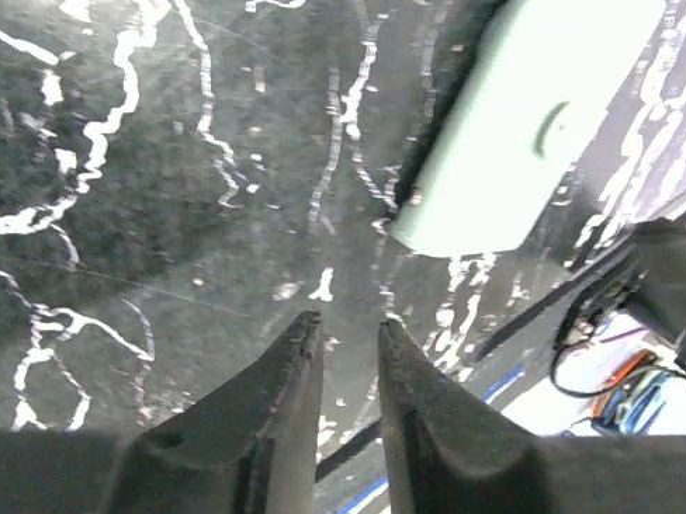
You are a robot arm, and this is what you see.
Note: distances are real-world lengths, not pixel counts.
1. What is the direct line distance between point [277, 434] and point [377, 56]? Tell me briefly.
Best guess: 4.3 inches.
2. Point [217, 441] from point [631, 346], distance? Tell me briefly.
roughly 32.6 inches
3. Could you check if point [290, 7] is closer to the camera than 4 inches?
No
